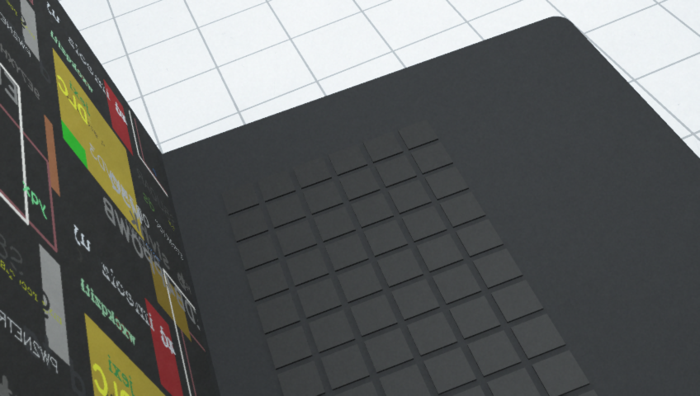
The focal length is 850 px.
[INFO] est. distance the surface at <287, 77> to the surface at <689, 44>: 22.4 centimetres
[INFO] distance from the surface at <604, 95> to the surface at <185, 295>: 22.8 centimetres
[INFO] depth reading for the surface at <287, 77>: 50.4 centimetres
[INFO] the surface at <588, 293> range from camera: 35.1 centimetres
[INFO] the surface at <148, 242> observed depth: 34.6 centimetres
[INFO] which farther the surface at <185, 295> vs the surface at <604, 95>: the surface at <604, 95>
